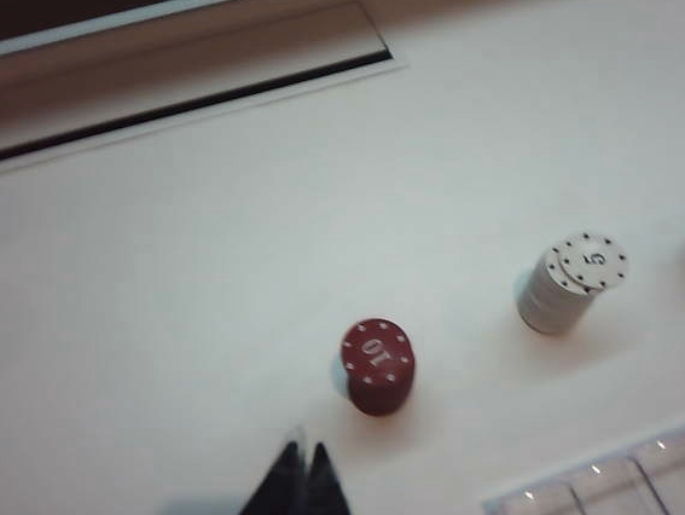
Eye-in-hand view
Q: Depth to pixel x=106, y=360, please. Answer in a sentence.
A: In this image, the depth of pixel x=106, y=360 is roughly 14.3 in.
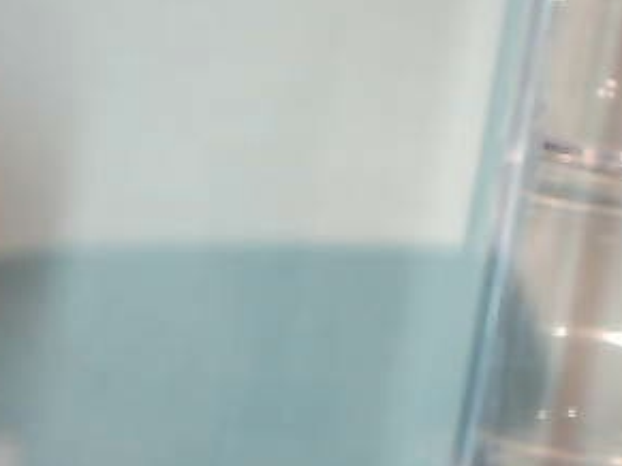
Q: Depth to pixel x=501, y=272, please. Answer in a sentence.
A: In this image, the depth of pixel x=501, y=272 is roughly 5.0 in.
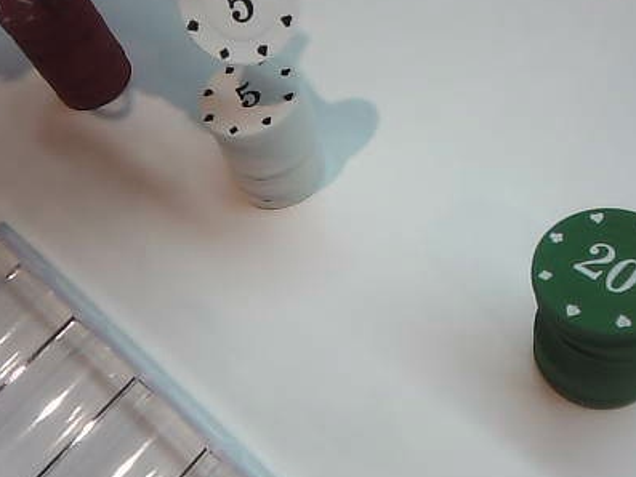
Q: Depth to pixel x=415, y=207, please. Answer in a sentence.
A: In this image, the depth of pixel x=415, y=207 is roughly 11.2 in.
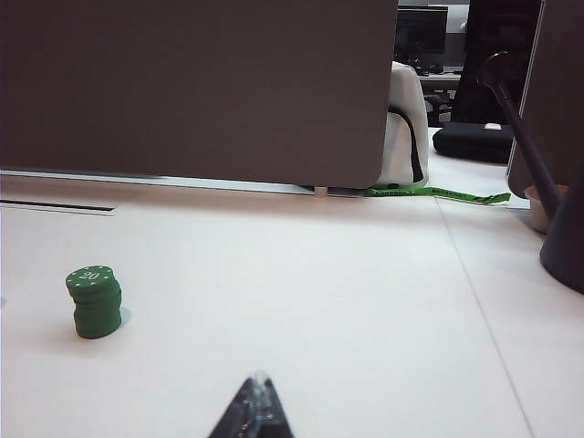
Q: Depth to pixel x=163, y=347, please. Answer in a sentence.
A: In this image, the depth of pixel x=163, y=347 is roughly 14.7 in.
